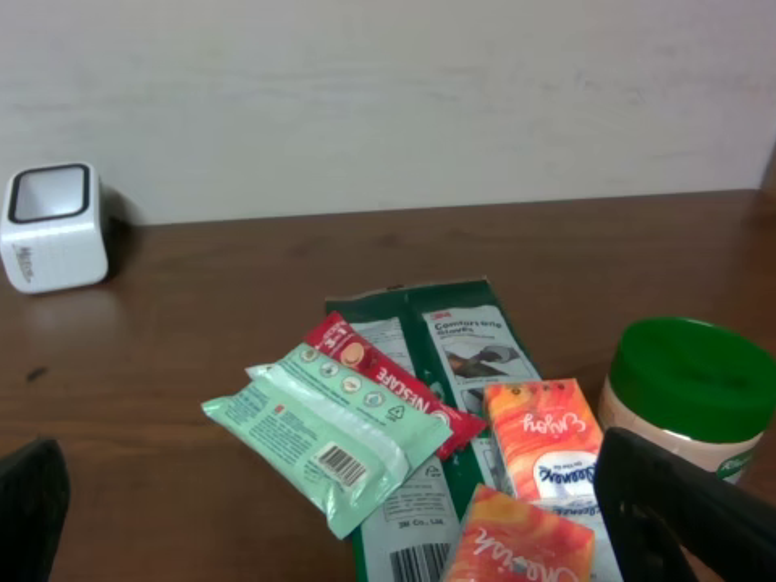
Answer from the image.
the green-lidded jar from gripper fingertips - 22.8 centimetres
the pale green packet along-axis offset from fingertips - 16.2 centimetres
forward gap from the fingertips along the gripper's pointing direction to the red sachet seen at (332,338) - 26.1 centimetres
